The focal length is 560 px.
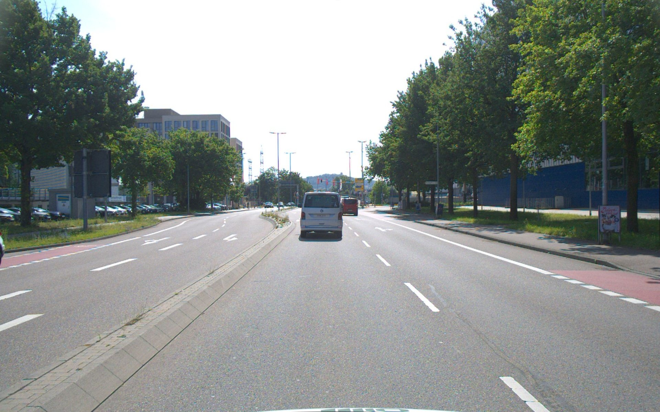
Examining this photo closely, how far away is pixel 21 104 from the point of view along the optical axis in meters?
31.8

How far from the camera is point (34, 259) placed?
16650 millimetres

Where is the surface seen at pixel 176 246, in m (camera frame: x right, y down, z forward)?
(-6.08, 1.60, 21.29)

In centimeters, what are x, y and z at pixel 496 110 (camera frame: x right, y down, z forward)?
(1051, -575, 3628)

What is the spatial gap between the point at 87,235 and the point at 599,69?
81.9 ft

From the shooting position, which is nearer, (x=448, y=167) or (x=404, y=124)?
(x=448, y=167)

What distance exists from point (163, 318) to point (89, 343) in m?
0.83

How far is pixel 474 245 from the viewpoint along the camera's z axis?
20252mm

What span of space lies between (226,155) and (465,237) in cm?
5687

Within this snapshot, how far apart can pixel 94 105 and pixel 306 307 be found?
30372mm

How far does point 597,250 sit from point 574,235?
5.47 metres

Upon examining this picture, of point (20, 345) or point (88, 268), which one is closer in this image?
point (20, 345)

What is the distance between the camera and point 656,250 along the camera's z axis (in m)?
16.1

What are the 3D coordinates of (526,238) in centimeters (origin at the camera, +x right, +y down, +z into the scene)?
(774, 138, 2249)

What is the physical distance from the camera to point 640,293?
9784mm

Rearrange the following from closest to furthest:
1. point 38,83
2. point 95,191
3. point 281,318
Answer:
point 281,318
point 38,83
point 95,191

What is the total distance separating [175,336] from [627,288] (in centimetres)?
829

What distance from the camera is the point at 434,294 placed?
380 inches

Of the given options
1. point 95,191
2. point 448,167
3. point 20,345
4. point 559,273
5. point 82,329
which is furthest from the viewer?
point 448,167

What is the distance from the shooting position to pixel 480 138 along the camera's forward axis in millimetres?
40126

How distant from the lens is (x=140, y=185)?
56.0 meters

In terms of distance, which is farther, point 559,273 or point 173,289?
point 559,273

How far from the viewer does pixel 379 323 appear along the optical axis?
707 cm
